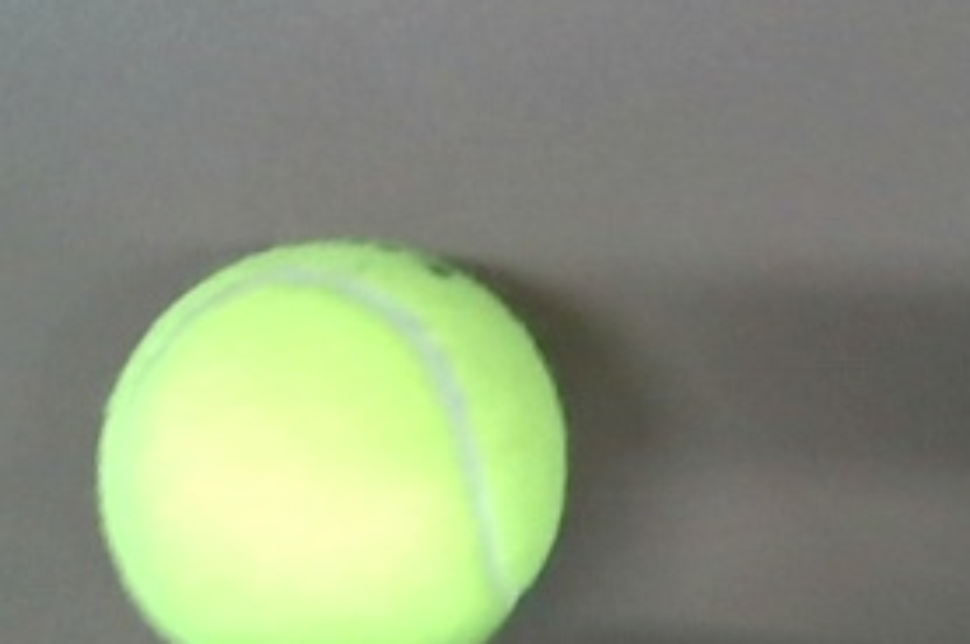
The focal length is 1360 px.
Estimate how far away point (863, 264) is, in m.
0.219
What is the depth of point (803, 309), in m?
0.220
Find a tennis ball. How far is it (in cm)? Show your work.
Location: (334, 428)
Edges: (99, 472), (562, 472)
Span in pixels = 562 - 99 = 463 px
Real span ≈ 6.7 cm
Distance = focal length · real span / span in pixels = 1360 · 6.7 / 463 = 19.7 cm
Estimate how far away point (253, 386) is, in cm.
18.3
